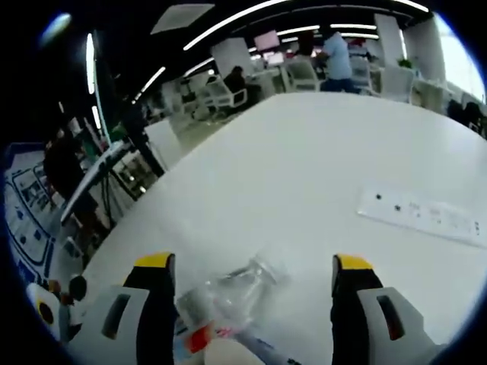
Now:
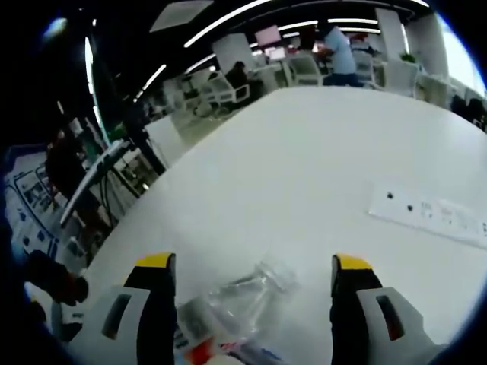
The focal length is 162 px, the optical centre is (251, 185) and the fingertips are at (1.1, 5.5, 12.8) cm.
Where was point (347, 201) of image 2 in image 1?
[339, 202]
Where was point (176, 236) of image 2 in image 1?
[175, 237]
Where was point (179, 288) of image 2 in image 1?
[179, 288]
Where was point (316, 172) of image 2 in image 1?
[309, 175]
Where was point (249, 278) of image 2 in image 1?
[245, 270]
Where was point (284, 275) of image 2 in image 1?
[278, 267]
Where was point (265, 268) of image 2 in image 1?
[260, 260]
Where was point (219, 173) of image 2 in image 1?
[216, 176]
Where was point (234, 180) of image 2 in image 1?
[231, 182]
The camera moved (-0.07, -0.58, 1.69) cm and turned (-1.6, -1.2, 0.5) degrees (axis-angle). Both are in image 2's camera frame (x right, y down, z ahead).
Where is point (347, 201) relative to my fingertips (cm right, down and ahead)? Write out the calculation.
Match in image 1: (339, 202)
Lens distortion: too large to triangulate
Depth by eye ≈ 17.5 cm
Right of the camera ≈ 11.9 cm
Down from the camera ≈ 1.9 cm
From the fingertips = (right, down, depth) - fingertips = (11.9, 1.9, 17.5) - (1.1, 5.5, 12.8) = (10.8, -3.6, 4.7) cm
Is that point where the fingertips would close? no
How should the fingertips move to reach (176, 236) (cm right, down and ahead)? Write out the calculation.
Match in image 1: (175, 237)
Lens distortion: too large to triangulate
Depth by eye ≈ 22.4 cm
Right of the camera ≈ -11.6 cm
Down from the camera ≈ 7.9 cm
From the fingertips = (right, down, depth) - fingertips = (-11.6, 7.9, 22.4) - (1.1, 5.5, 12.8) = (-12.7, 2.4, 9.6) cm
Is that point where the fingertips would close? no
